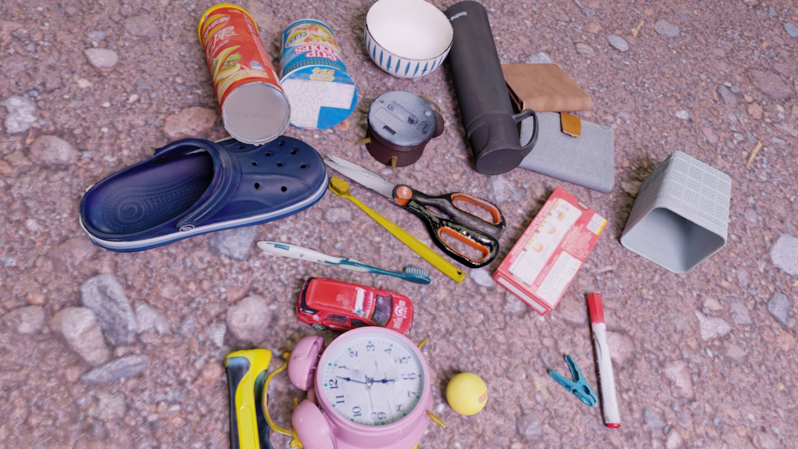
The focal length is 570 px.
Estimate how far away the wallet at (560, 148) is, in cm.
74.6
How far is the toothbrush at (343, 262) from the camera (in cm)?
61.8
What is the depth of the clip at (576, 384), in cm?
60.1
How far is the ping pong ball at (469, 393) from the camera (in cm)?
55.8
